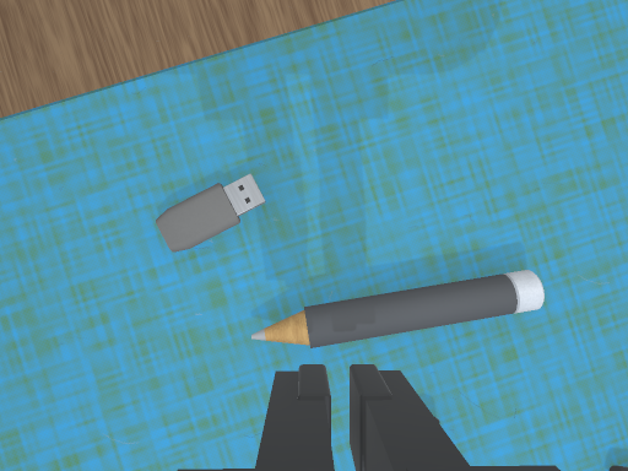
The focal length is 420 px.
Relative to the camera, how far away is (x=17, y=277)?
6.31 inches

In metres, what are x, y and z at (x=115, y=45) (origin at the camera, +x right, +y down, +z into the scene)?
(-0.458, -0.438, 0.969)

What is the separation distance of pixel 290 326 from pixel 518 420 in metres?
0.100

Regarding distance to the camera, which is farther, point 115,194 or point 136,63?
point 136,63

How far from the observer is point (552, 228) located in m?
0.170

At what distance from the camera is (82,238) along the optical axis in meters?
0.162

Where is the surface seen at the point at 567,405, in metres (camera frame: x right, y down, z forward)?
(0.102, 0.068, 0.169)

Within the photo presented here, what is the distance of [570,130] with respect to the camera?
17.1 cm

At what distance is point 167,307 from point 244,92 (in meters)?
0.089

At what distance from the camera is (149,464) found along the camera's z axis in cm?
16.1

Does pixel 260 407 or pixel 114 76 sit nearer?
pixel 260 407

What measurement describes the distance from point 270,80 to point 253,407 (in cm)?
12.9

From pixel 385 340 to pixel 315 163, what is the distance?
7.5 cm

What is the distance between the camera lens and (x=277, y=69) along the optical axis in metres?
0.166

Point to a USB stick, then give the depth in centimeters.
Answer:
(209, 212), 15.7 centimeters

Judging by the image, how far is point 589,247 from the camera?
0.170 meters

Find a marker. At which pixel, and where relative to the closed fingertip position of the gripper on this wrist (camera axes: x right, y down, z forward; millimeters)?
(409, 310), offset (27, -22, 29)

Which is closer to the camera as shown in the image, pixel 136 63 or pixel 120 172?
pixel 120 172

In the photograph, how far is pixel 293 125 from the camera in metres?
0.166
